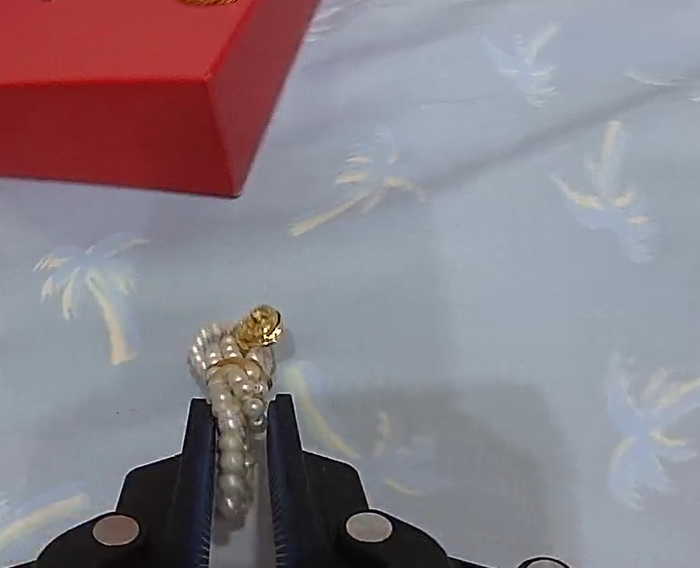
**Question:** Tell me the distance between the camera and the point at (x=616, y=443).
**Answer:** Looks like 5.4 in.

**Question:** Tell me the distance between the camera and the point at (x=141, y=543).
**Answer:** Looks like 2.9 in.

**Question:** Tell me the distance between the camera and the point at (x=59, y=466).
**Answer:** Looks like 5.2 in.

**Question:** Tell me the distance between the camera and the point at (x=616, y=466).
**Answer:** Looks like 5.3 in.

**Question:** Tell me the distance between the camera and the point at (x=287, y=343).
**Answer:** Looks like 6.2 in.

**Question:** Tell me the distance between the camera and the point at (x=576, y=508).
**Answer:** Looks like 5.0 in.

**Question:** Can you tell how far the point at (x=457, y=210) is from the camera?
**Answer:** I'd say 7.2 in.

